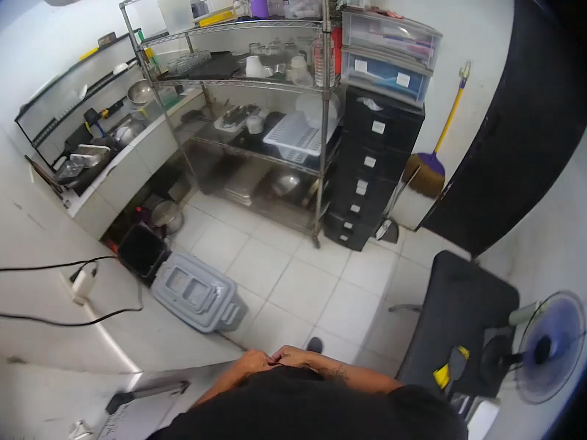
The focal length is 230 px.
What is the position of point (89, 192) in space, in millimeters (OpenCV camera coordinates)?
(-1255, -182, 967)

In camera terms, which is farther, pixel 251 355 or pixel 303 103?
pixel 303 103

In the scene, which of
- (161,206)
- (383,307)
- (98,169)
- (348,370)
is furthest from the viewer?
(161,206)

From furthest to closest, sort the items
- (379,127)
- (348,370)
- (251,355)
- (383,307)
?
(383,307), (379,127), (251,355), (348,370)

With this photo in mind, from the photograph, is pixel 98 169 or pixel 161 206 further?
pixel 161 206

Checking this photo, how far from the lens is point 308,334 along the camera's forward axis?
4.700ft

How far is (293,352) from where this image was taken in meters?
0.554

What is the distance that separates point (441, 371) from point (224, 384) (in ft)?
2.977

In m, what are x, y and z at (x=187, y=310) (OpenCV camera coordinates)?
(-0.512, 0.447, 0.960)

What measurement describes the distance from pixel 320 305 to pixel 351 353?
0.418 metres

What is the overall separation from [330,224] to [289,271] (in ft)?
1.473

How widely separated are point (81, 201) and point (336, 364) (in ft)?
5.070

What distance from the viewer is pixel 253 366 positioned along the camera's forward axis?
482mm

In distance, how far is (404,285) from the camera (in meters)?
1.419

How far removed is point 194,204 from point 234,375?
65.95 inches

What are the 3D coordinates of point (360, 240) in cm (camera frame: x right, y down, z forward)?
(48.0, 14.7, 156.2)

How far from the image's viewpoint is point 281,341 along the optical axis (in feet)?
4.645

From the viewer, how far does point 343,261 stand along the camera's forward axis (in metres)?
1.670

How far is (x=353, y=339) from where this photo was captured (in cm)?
135.7

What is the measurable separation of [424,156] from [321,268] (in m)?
1.061

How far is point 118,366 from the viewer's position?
22.9 cm

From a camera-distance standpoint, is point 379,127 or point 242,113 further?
point 242,113

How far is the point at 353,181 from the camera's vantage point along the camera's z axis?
117.8 cm
